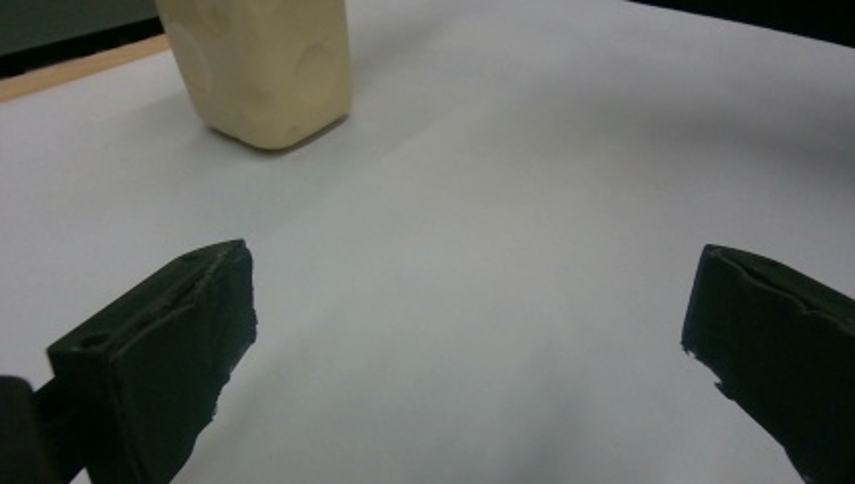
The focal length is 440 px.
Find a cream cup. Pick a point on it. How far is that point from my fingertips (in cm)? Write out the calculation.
Where the fingertips would meet: pixel (464, 271), depth ≈ 11.4 cm
Cream cup: pixel (265, 65), depth ≈ 22.6 cm
Forward = object depth - fingertip depth = 22.6 - 11.4 = 11.2 cm
Right of the fingertips ≈ -9.4 cm
Down from the fingertips ≈ -9.9 cm
Distance = √(forward² + right² + down²) = √(11.2² + (-9.4)² + (-9.9)²) = 17.7 cm
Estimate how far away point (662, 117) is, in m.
0.32
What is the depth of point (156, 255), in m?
0.21
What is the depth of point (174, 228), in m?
0.22
